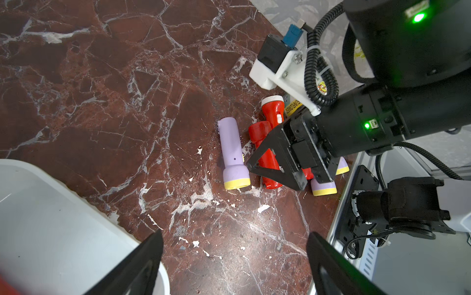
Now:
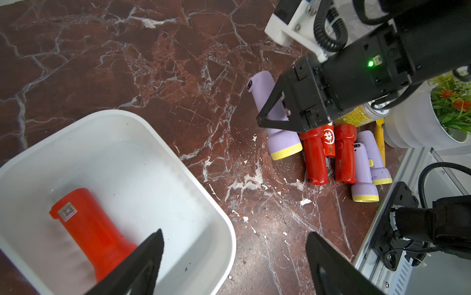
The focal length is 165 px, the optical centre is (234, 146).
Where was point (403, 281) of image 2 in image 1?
[370, 264]
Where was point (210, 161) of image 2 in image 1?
[147, 188]
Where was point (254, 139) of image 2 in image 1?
[199, 151]
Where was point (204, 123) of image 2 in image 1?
[136, 145]
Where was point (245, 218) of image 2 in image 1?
[195, 243]
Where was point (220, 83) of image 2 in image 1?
[153, 95]
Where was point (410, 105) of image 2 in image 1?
hidden
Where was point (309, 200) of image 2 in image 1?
[267, 206]
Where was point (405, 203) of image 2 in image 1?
[366, 187]
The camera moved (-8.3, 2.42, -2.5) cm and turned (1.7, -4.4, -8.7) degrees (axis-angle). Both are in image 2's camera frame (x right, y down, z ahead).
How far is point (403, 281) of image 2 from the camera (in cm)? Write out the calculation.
In image 1: (370, 264)
Lens distortion: small, but non-square pixels can throw off triangulation
Estimated depth: about 35.9 cm
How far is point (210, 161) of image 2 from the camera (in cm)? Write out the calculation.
In image 1: (147, 188)
Lens distortion: small
With the camera's turn undone = (147, 188) rotated by (-1.7, 4.4, 8.7) degrees = (157, 179)
Disparity in x = 157 - 210 = -53 px
Pixels from centre = 157 - 234 = -77 px
Depth = (focal length * move right - pixels from centre * move ahead) / disparity = (165 * (-8.3) - (-77) * (-2.5)) / (-53) = (-1369.5 - 192.5) / (-53) = -1562 / (-53) = 29.5 cm
